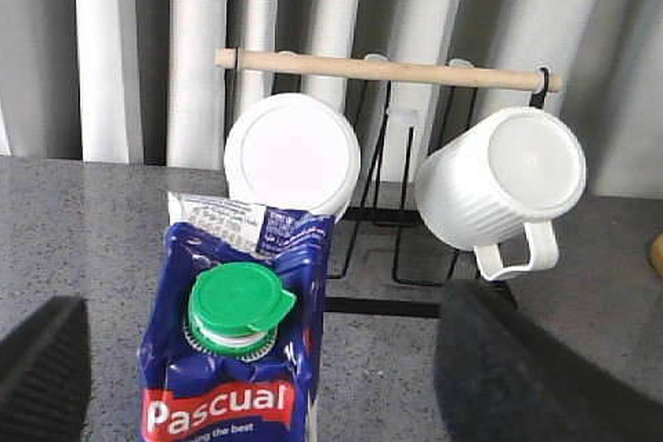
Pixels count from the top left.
### Could you estimate how far the cup @ (510, 176) is from the camera? Answer in centimetres. Tell me briefly.
The range from the camera to the cup @ (510, 176) is 42.2 cm.

### The cup @ (510, 176) width? Answer in centimetres. Tell me briefly.
In reality, the cup @ (510, 176) is 11.1 cm wide.

